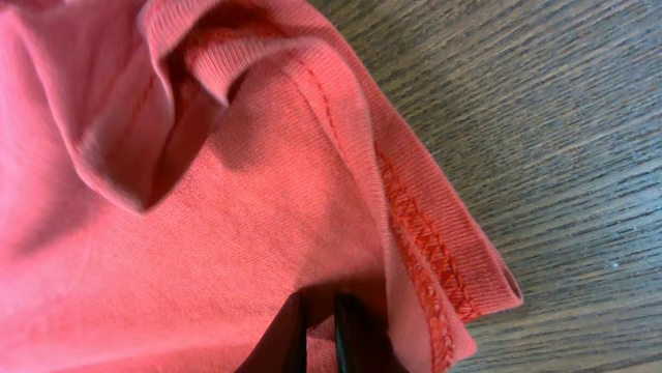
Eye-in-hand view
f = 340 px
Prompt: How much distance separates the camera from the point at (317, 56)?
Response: 79 millimeters

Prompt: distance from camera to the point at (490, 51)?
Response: 72 millimeters

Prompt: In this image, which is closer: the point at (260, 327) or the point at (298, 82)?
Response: the point at (298, 82)

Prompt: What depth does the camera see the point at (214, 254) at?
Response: 103 millimeters

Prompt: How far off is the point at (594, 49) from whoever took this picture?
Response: 67 millimeters

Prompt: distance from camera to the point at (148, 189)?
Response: 100 millimeters

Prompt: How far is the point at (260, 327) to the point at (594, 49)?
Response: 112 millimeters

